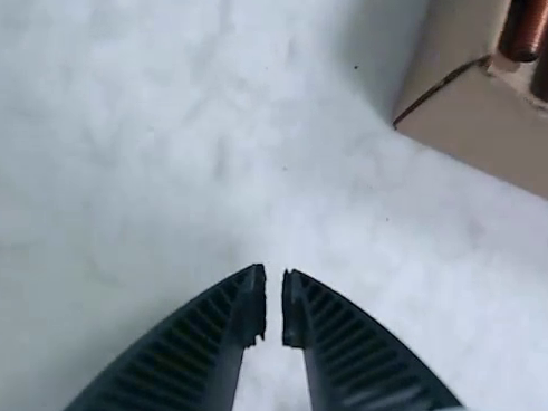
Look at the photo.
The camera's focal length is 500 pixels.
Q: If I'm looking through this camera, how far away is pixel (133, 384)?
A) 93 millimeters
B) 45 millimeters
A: A
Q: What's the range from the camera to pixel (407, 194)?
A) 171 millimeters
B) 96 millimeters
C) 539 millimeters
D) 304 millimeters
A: A
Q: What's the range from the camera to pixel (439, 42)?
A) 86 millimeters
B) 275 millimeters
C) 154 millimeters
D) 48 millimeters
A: C
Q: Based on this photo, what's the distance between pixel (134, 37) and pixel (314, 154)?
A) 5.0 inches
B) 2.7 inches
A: B
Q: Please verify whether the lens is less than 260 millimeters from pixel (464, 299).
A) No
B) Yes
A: B
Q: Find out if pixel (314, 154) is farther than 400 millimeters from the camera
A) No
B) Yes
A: A
